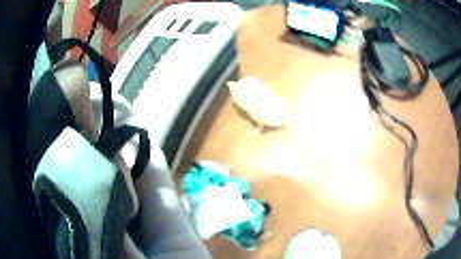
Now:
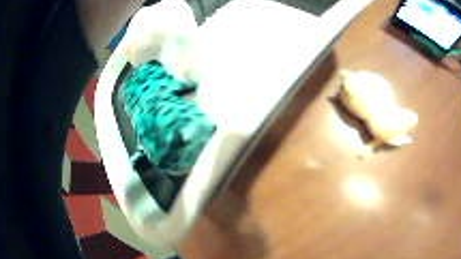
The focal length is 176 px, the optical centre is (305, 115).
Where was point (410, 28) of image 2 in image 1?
[299, 32]
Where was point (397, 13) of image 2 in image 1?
[287, 23]
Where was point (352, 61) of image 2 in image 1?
[249, 71]
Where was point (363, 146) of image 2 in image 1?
[253, 131]
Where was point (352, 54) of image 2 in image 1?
[250, 66]
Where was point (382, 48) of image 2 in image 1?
[277, 54]
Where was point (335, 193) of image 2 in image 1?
[237, 167]
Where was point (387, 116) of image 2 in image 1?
[258, 104]
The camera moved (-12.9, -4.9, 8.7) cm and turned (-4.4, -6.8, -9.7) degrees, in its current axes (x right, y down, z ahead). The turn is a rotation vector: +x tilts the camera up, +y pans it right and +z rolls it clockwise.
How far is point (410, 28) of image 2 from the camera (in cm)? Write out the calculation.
Same point in image 1: (299, 32)
Lens distortion: too large to triangulate
Estimated depth ~ 25.6 cm
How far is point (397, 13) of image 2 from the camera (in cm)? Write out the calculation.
Same point in image 1: (287, 23)
Lens distortion: too large to triangulate
Estimated depth ~ 25.1 cm
